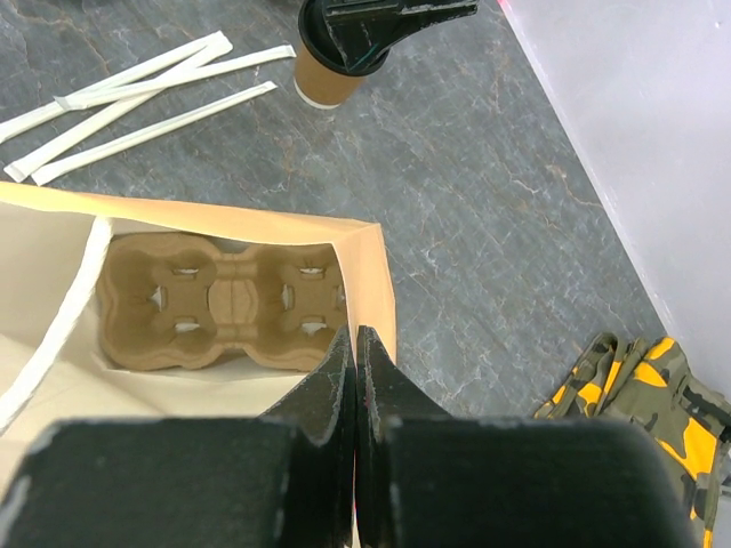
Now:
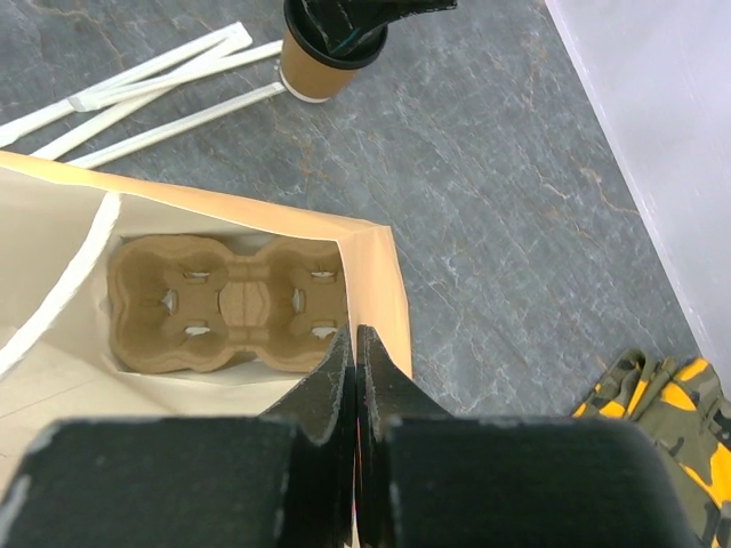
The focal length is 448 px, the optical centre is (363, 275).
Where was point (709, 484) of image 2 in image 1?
[684, 457]
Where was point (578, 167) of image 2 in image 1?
[544, 164]
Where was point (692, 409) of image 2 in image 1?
[663, 385]
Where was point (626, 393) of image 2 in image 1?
[602, 374]
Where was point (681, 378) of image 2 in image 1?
[651, 357]
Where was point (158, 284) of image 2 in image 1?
[146, 281]
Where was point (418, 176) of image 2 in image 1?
[395, 173]
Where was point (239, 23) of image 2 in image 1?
[220, 32]
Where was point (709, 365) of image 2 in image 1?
[676, 343]
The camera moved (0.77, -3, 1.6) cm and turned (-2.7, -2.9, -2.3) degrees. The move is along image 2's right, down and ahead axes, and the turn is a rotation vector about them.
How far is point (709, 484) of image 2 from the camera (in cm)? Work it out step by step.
In image 1: (684, 457)
Lens distortion: small
With the camera's turn undone = (684, 457) rotated by (2.7, 2.9, 2.3) degrees = (706, 453)
Disparity in y = 453 − 484 = -31 px
Pixels from centre = 453 − 275 = 178 px
Depth = (focal length × move down − pixels from centre × move ahead) / disparity = (448 × (-3) − 178 × 1.6) / (-31) = (-1344 − 284.8) / (-31) = -1628.8 / (-31) = 52.5 cm
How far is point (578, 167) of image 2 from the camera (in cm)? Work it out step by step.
In image 1: (544, 164)
Lens distortion: small
With the camera's turn undone = (544, 164) rotated by (2.7, 2.9, 2.3) degrees = (578, 147)
Disparity in y = 147 − 167 = -20 px
Pixels from centre = 147 − 275 = -128 px
Depth = (focal length × move down − pixels from centre × move ahead) / disparity = (448 × (-3) − (-128) × 1.6) / (-20) = (-1344 − (-204.8)) / (-20) = -1139.2 / (-20) = 57.0 cm
